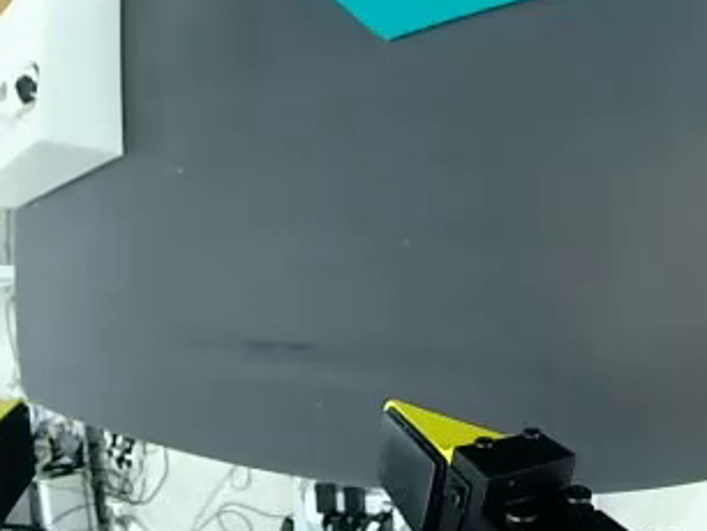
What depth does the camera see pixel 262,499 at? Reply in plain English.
Approximately 56.5 inches.

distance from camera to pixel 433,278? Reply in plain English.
The camera is 16.4 inches from pixel 433,278.

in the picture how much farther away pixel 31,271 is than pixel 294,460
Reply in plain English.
About 10.7 inches.

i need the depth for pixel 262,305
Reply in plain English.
19.7 inches.

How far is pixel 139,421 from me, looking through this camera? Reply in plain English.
Depth: 23.5 inches.

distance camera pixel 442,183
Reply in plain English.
16.3 inches from the camera.

